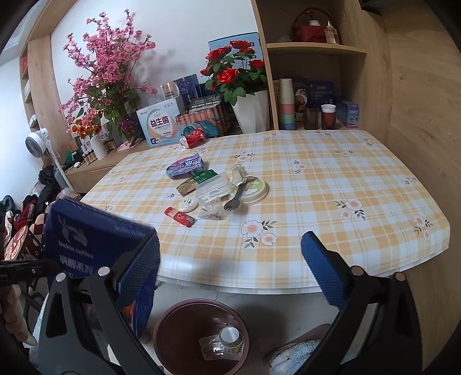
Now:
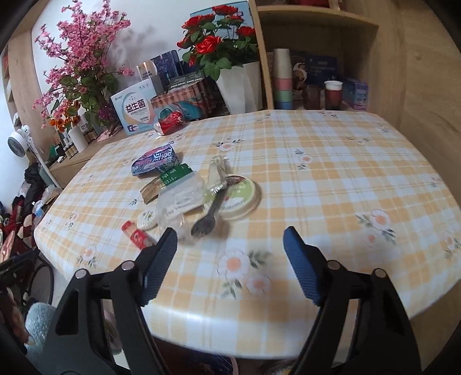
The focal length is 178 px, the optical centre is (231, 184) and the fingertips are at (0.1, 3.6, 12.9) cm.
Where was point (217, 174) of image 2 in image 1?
[239, 174]
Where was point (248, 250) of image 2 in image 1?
[261, 220]
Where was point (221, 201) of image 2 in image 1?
[242, 191]
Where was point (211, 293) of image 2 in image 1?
[237, 246]
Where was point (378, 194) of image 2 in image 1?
[354, 188]
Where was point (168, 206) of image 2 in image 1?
[203, 196]
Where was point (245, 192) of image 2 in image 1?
[259, 186]
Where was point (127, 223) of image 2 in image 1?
[169, 209]
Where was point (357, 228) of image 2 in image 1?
[335, 208]
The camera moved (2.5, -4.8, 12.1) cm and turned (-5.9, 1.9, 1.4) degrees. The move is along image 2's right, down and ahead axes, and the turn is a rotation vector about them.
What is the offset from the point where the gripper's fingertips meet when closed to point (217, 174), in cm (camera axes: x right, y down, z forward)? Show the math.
Match in image 1: (239, 174)
Lens distortion: small
With the camera's turn undone = (239, 174) rotated by (5.9, -1.9, -1.4) degrees = (233, 155)
Parallax in y = 155 - 174 = -19 px
Pixels from centre = 155 - 184 = -29 px
Depth = (focal length × move down - pixels from centre × move ahead) / parallax = (178 × (-4.8) - (-29) × 12.1) / (-19) = (-854.4 - (-350.9)) / (-19) = -503.5 / (-19) = 26.5 cm
Right of the camera = (x - centre x) × depth / focal length = (217 - 231) × 26.5 / 178 = -2.1 cm
Down from the camera = (y - centre y) × depth / focal length = (174 - 184) × 26.5 / 178 = -1.5 cm
From the fingertips = (right, down, depth) - fingertips = (-2.1, -1.5, 26.5) - (0.1, 3.6, 12.9) = (-2.2, -5.1, 13.6) cm
Between the fingers? no
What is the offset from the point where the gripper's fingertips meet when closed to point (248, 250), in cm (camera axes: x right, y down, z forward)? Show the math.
Match in image 1: (261, 220)
Lens distortion: small
With the camera's turn undone = (261, 220) rotated by (5.9, -1.9, -1.4) degrees = (255, 200)
Parallax in y = 200 - 250 = -50 px
Pixels from centre = 200 - 184 = 16 px
Depth = (focal length × move down - pixels from centre × move ahead) / parallax = (178 × (-4.8) - 16 × 12.1) / (-50) = (-854.4 - 193.6) / (-50) = -1048 / (-50) = 21.0 cm
Right of the camera ≈ 2.1 cm
Down from the camera ≈ 8.2 cm
From the fingertips = (right, down, depth) - fingertips = (2.1, 8.2, 21.0) - (0.1, 3.6, 12.9) = (2.0, 4.6, 8.1) cm
Between the fingers? no
